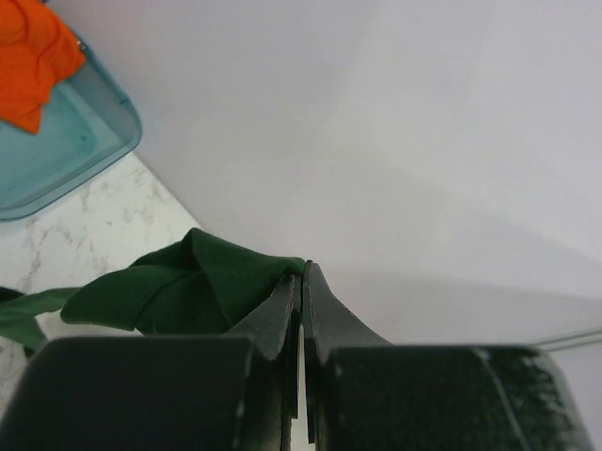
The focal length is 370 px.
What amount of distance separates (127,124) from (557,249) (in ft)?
2.948

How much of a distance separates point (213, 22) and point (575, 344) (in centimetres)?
109.6

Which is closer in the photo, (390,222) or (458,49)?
(458,49)

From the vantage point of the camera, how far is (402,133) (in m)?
0.656

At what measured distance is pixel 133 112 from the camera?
2.211ft

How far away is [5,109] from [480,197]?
0.810 meters

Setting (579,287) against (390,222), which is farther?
(579,287)

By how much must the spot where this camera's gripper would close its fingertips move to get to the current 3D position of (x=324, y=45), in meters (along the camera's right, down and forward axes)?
(0.030, -0.306, 0.431)

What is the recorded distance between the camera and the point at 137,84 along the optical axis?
0.658m

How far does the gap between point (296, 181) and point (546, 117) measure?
1.479 feet

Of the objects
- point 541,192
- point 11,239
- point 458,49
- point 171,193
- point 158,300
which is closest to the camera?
point 158,300

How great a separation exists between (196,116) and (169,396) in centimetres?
71.4

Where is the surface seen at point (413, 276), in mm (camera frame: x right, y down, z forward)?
(251, 116, 862)

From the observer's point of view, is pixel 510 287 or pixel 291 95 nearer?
pixel 291 95

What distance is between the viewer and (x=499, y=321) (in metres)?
0.923

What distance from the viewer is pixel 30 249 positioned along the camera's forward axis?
51.1 centimetres

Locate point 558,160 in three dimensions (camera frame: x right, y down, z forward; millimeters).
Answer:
(452, -120, 654)

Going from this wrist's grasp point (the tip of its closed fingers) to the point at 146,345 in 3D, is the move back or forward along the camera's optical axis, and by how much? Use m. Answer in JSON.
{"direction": "back", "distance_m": 0.115}

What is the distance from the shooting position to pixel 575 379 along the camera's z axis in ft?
3.277

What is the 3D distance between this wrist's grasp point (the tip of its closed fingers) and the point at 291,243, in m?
0.700

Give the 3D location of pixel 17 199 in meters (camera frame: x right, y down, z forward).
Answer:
(-0.404, -0.039, 0.509)

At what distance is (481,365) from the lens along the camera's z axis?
0.032 m

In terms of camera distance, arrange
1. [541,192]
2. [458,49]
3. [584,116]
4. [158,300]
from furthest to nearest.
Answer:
[541,192], [584,116], [458,49], [158,300]

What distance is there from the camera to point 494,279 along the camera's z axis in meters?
0.839

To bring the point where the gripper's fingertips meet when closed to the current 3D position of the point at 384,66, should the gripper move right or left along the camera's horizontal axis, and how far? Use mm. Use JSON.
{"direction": "right", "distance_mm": 127}

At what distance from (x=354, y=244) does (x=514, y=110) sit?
0.400 meters

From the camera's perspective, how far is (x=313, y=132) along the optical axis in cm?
67.2
